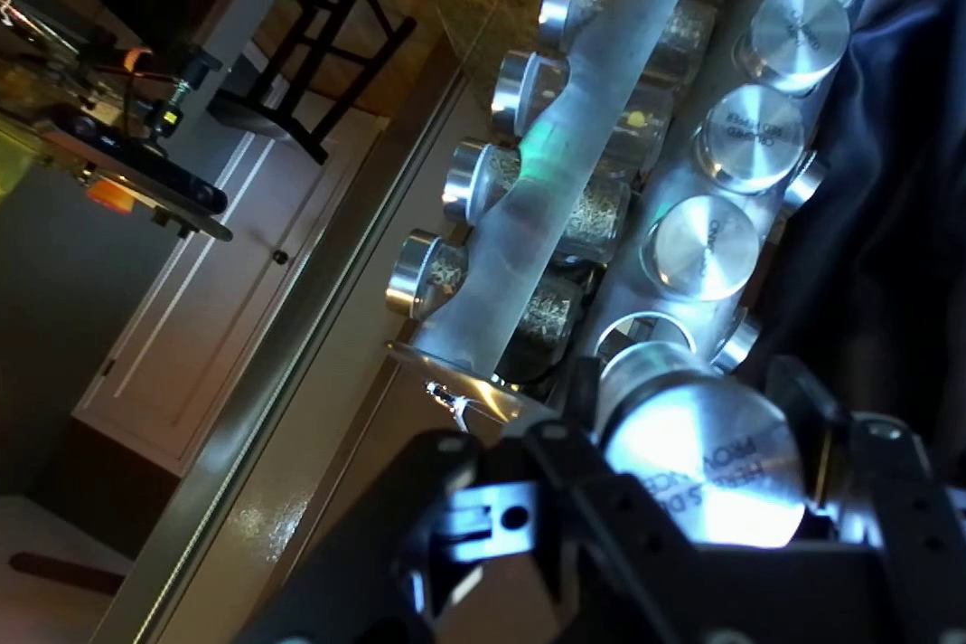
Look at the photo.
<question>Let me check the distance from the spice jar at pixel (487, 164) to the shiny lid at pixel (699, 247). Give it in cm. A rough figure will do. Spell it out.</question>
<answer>Twelve centimetres.</answer>
